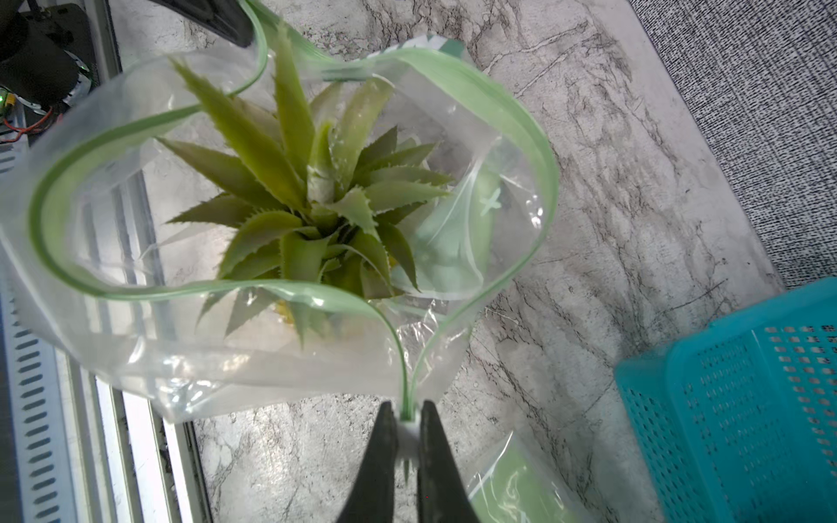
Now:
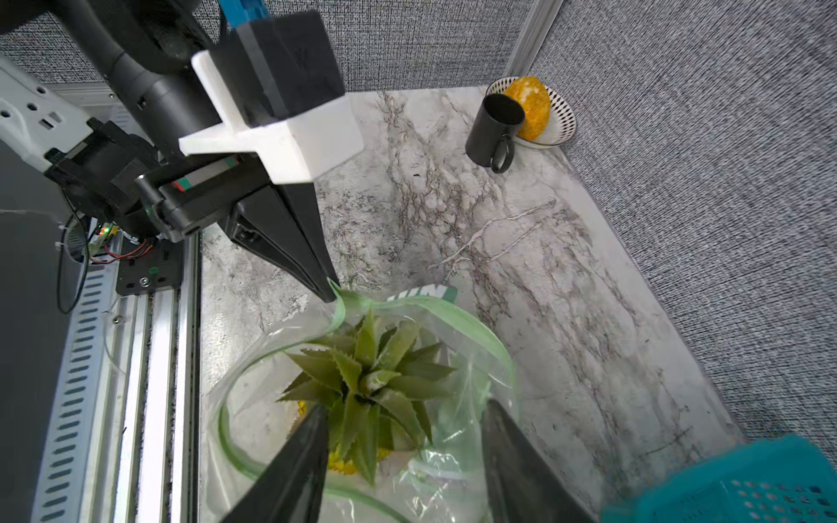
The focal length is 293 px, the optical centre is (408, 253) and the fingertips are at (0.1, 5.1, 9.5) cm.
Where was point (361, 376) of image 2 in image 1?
[300, 187]
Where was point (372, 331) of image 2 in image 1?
[299, 88]
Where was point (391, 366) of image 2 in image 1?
[347, 170]
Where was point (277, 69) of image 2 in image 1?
out of view
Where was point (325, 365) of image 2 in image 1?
[238, 173]
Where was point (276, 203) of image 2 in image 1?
out of view
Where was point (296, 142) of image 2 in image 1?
out of view
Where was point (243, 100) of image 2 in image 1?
out of view
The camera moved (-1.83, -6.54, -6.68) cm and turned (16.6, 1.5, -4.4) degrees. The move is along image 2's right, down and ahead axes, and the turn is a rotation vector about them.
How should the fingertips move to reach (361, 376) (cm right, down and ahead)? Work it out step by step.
Match in image 1: (300, 187)
Lens distortion: small, but non-square pixels can throw off triangulation
Depth ~ 17.5 cm
Right of the camera ~ -2.8 cm
Down from the camera ~ 6.8 cm
From the fingertips = (right, down, depth) - fingertips = (-2.8, 6.8, 17.5) - (0.1, 5.1, 9.5) = (-2.9, 1.7, 8.0) cm
Between the fingers? no
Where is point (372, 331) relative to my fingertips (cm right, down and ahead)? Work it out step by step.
Match in image 1: (299, 88)
Lens distortion: small, but non-square pixels can throw off triangulation
Depth ~ 18.1 cm
Right of the camera ~ -2.2 cm
Down from the camera ~ 4.4 cm
From the fingertips = (right, down, depth) - fingertips = (-2.2, 4.4, 18.1) - (0.1, 5.1, 9.5) = (-2.3, -0.7, 8.6) cm
Between the fingers? no
